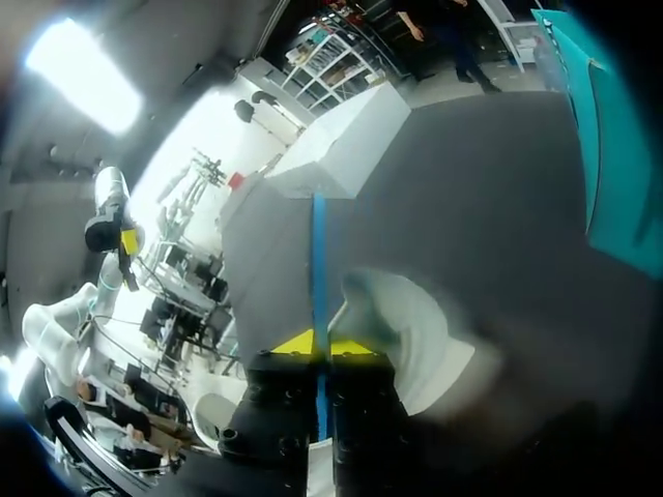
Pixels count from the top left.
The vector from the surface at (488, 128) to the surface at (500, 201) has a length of 0.151 m.
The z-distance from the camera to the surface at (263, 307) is 0.440 m.
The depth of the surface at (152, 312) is 3.434 m.
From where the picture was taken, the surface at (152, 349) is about 3.524 m away.
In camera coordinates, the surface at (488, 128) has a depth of 0.222 m.
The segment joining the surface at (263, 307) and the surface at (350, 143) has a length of 0.369 m.
